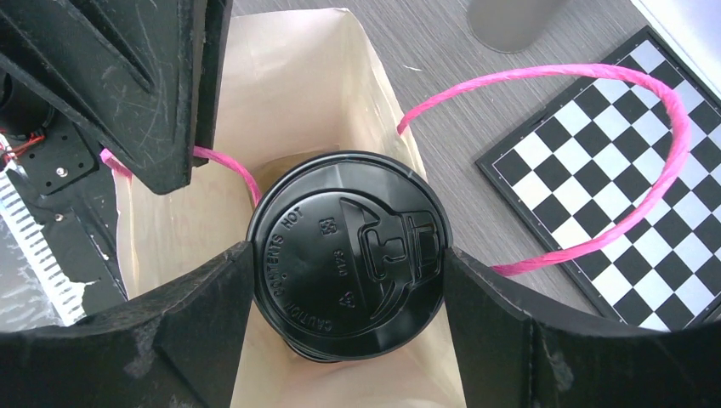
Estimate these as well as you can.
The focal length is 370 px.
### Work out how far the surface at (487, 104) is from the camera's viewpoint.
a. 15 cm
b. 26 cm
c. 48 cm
c. 48 cm

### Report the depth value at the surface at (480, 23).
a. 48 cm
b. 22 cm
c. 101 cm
a. 48 cm

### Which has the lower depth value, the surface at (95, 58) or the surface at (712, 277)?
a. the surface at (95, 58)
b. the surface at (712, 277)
a. the surface at (95, 58)

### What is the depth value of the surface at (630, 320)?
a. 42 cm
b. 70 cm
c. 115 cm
a. 42 cm

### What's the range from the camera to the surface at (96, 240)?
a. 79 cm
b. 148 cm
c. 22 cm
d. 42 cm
d. 42 cm

